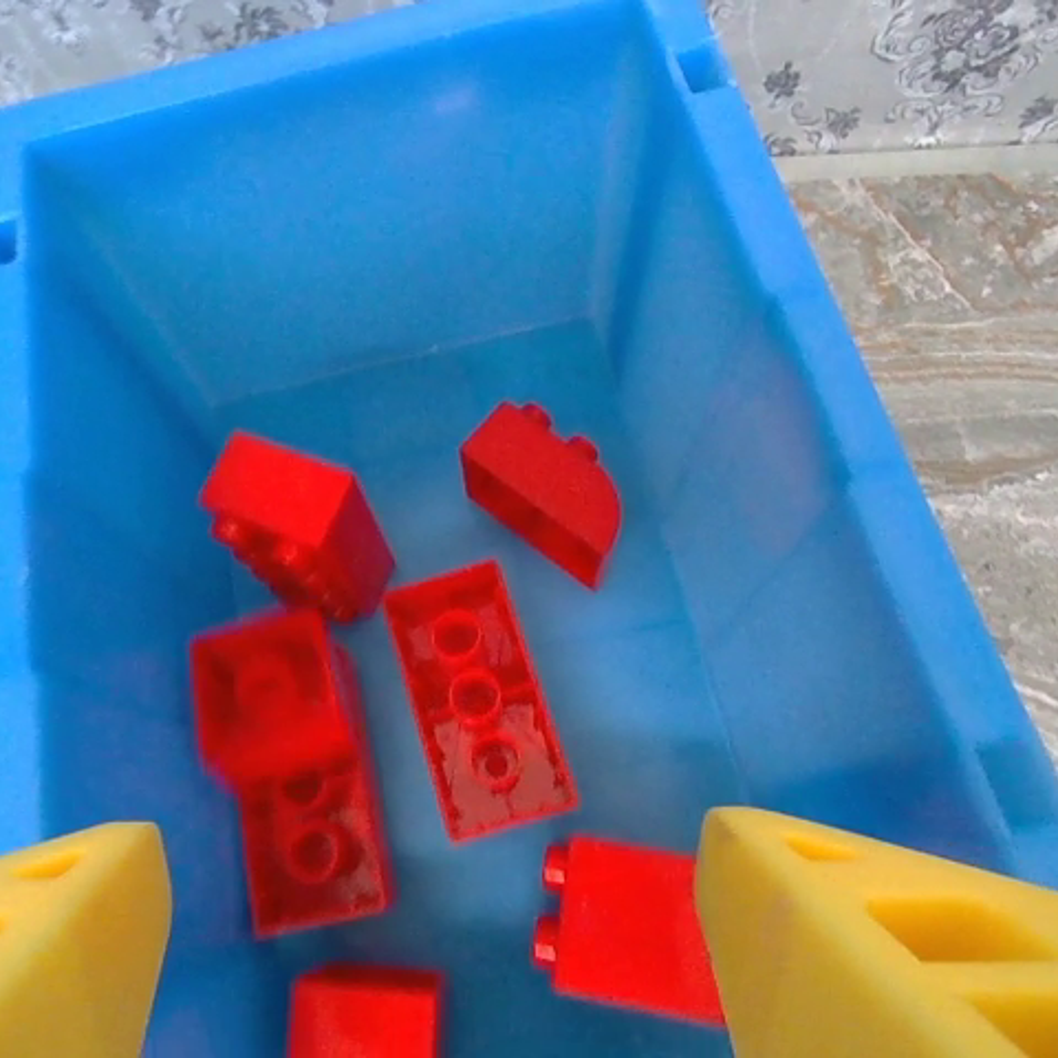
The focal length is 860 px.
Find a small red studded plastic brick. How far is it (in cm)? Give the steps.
Pixel: (538, 483)
Edge pixels: (477, 430), (615, 535)
Span in the image = √((615 − 477)² + (535 − 430)²) = 173 px
Actual span ≈ 4.6 cm
Depth = focal length × actual span / span in the image = 860 × 4.6 / 173 = 22.9 cm
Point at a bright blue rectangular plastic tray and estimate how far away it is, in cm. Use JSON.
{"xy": [353, 236], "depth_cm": 21.3}
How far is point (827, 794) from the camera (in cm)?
16.5
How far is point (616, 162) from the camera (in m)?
0.205
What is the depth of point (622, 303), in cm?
23.4
